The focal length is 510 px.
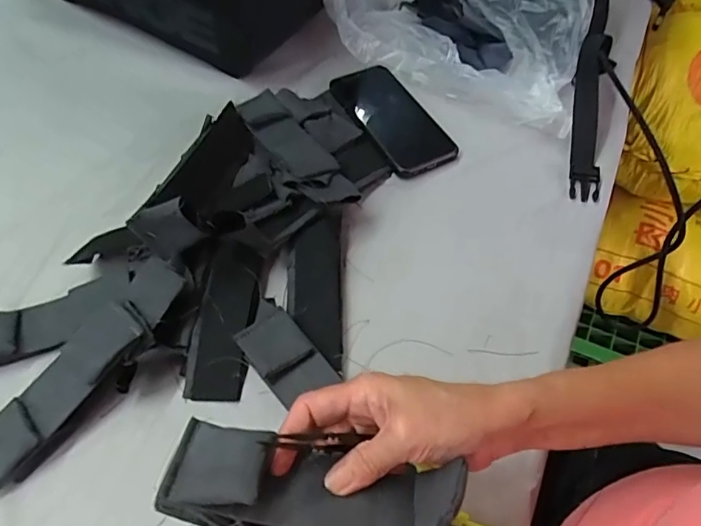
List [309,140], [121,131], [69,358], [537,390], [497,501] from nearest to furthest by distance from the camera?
[537,390] → [497,501] → [69,358] → [309,140] → [121,131]

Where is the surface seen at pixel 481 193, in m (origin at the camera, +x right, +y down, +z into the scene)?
(0.137, -0.073, 0.524)

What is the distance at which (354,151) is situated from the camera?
0.532 metres

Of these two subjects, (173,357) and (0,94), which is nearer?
(173,357)

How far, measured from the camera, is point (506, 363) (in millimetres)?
425

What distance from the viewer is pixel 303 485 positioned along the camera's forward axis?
29.4cm

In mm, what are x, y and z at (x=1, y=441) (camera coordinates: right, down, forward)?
(-249, 128, 384)

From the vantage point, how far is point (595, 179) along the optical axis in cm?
51.1

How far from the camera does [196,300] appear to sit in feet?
1.462

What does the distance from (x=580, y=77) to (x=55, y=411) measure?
60.0cm

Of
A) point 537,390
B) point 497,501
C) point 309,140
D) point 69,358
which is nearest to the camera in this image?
point 537,390

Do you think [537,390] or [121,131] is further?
[121,131]

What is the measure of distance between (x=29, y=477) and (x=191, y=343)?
0.475 feet

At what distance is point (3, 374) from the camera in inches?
17.14

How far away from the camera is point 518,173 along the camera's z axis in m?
0.532

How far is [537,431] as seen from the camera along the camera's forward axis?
0.308 metres

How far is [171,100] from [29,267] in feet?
0.799

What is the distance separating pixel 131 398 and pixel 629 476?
1.307 feet

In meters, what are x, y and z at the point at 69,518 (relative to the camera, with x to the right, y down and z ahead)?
(-0.201, 0.184, 0.382)

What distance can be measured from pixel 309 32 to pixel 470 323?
15.67 inches

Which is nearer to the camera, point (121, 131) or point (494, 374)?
point (494, 374)

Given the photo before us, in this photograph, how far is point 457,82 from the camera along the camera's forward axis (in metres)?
0.574

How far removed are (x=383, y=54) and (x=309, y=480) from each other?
489 millimetres
